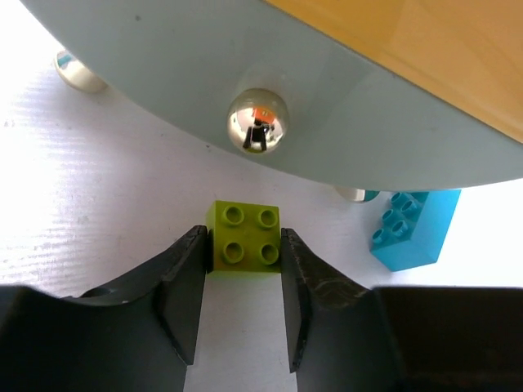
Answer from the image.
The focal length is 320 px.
If the image were rotated 90 degrees clockwise, would the lime brick @ (243,230) be below or above the small teal brick @ (411,236)?
=> above
Tracing a straight line with your finger from the lime brick @ (243,230) toward the small teal brick @ (411,236), do you move left or right?
=> right
